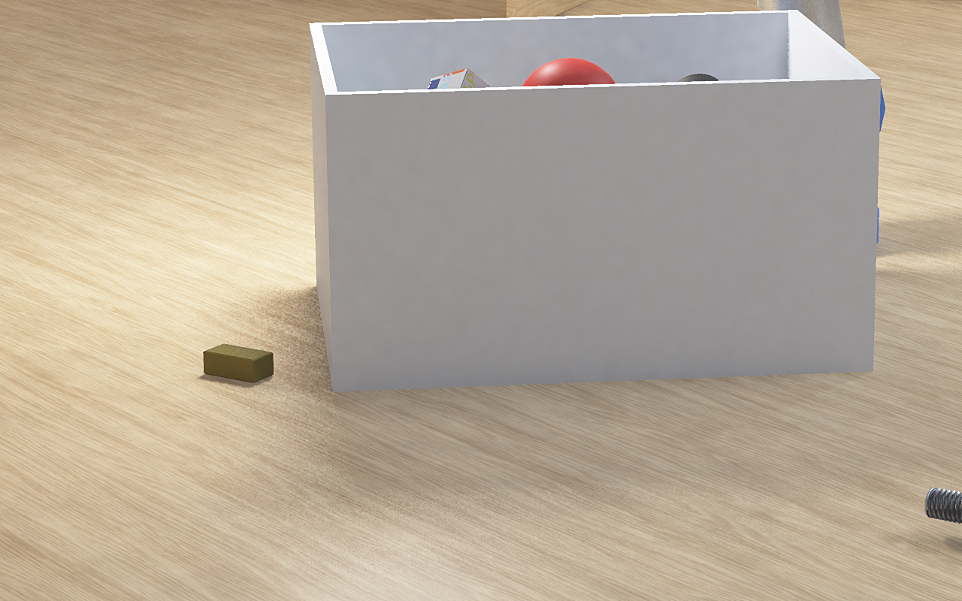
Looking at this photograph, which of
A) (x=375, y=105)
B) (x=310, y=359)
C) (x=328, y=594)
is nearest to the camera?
(x=328, y=594)

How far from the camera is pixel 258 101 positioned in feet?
10.278

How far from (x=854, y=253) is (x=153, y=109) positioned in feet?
3.904

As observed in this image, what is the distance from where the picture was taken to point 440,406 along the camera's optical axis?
80.88 inches

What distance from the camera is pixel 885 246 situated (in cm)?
248.6

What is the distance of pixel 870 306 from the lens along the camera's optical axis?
6.935 feet

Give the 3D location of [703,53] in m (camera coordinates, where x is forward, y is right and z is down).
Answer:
(2.350, 0.182, -0.202)

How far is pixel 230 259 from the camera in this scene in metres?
2.468

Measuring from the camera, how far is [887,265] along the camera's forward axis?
2425 mm

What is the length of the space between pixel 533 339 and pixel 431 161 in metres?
0.154

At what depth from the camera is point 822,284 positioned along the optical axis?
2.106 meters

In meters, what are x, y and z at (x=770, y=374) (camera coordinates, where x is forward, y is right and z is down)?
(2.120, 0.214, 0.055)

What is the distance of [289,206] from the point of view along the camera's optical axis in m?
2.657

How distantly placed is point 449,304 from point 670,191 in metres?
0.180

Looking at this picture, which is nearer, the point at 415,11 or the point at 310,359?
the point at 310,359

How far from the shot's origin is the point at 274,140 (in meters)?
2.936

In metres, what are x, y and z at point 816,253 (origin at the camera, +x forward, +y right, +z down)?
(2.099, 0.245, -0.034)

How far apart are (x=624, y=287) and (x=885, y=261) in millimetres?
420

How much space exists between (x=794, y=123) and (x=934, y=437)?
10.12 inches

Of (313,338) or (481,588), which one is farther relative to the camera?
(313,338)

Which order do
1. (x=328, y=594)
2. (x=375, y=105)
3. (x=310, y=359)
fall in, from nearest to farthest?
(x=328, y=594) → (x=375, y=105) → (x=310, y=359)

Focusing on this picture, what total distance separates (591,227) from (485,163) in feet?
0.299
